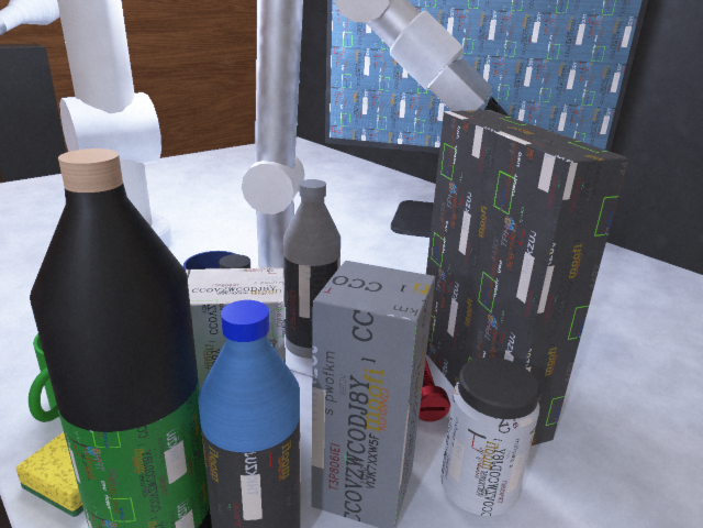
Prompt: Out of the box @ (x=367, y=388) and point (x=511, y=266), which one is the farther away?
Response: point (x=511, y=266)

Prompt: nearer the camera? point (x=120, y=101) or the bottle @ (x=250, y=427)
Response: bottle @ (x=250, y=427)

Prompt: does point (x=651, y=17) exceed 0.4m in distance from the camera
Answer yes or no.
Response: yes

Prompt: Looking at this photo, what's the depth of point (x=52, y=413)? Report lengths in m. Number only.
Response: 0.52

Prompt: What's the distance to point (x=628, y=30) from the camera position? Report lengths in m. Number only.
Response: 0.86

